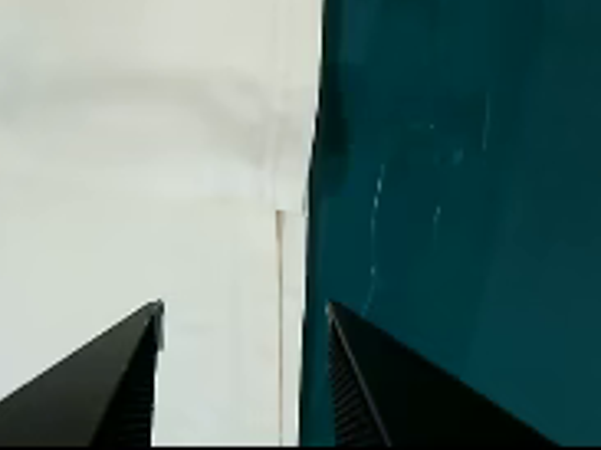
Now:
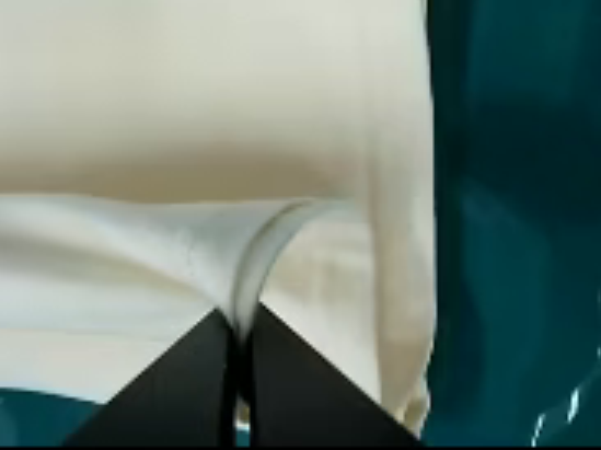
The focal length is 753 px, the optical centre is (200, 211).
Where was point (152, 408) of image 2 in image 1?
on the gripper
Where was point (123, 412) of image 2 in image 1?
on the gripper
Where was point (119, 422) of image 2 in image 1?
on the gripper
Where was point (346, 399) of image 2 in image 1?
on the gripper
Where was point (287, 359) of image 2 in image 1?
on the gripper
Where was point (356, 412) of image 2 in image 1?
on the gripper
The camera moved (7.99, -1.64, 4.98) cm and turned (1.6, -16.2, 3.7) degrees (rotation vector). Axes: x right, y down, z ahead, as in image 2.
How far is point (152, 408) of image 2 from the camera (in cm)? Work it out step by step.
Same point in image 1: it moves with the camera, so can't triangulate
Depth by eye ≈ 11.3 cm
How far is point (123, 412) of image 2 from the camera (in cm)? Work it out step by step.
Same point in image 1: it moves with the camera, so can't triangulate
Depth by eye ≈ 11.1 cm
